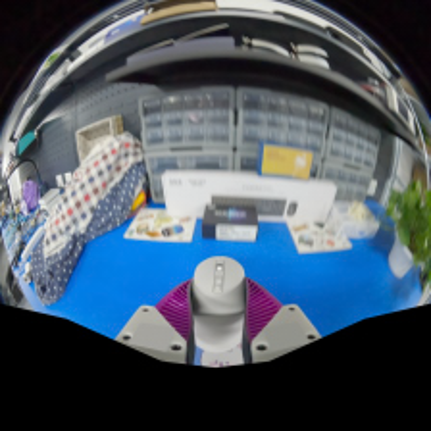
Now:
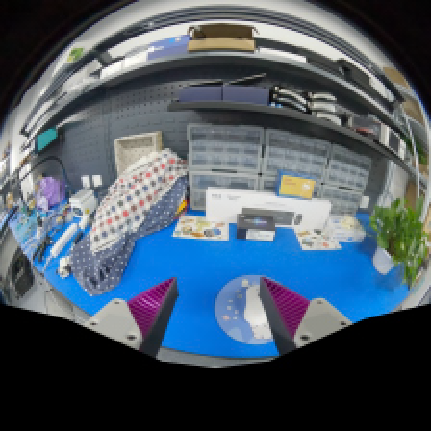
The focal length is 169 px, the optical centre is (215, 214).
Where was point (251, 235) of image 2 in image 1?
[222, 233]
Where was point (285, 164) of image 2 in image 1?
[269, 134]
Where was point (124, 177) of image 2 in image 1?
[78, 171]
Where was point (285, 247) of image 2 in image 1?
[275, 248]
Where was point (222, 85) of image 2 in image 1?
[175, 43]
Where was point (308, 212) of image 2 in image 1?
[306, 198]
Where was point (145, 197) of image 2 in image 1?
[91, 190]
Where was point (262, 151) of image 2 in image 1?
[235, 117]
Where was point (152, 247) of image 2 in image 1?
[100, 251]
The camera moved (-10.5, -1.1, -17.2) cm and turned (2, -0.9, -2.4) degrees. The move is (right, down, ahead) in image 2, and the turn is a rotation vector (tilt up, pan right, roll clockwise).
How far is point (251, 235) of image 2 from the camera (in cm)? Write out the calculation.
Same point in image 1: (222, 233)
Lens distortion: small
With the camera's turn undone = (222, 233) rotated by (-2, 0.9, 2.4) degrees = (224, 239)
Shift in x = 224 − 251 = -27 px
Pixels from centre = 224 − 215 = 9 px
Depth = (focal length × move right − pixels from centre × move ahead) / shift = (169 × (-10.5) − 9 × (-17.2)) / (-27) = (-1774.5 − (-154.8)) / (-27) = -1619.7 / (-27) = 60.0 cm
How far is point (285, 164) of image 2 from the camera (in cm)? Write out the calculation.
Same point in image 1: (269, 134)
Lens distortion: too large to triangulate
Depth by eye ≈ 59.6 cm
